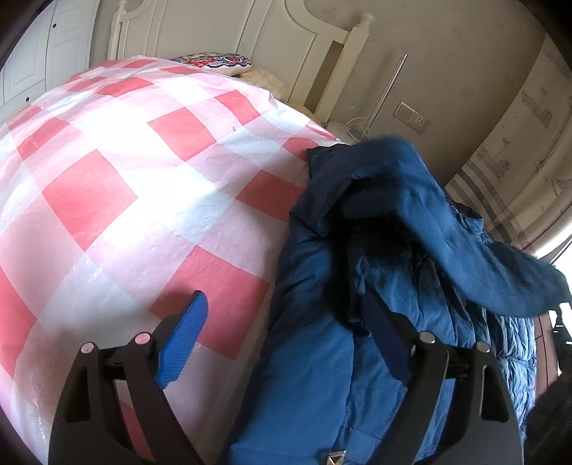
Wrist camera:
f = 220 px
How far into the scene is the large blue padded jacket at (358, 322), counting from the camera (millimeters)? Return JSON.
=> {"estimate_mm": 113}
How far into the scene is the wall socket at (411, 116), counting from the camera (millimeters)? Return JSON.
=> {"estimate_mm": 787}
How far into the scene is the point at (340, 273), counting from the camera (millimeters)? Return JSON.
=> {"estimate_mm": 136}
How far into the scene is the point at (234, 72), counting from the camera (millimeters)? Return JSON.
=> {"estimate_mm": 618}
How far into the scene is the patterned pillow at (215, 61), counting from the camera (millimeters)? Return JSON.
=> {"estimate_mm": 544}
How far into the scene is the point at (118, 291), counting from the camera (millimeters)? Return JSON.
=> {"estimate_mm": 103}
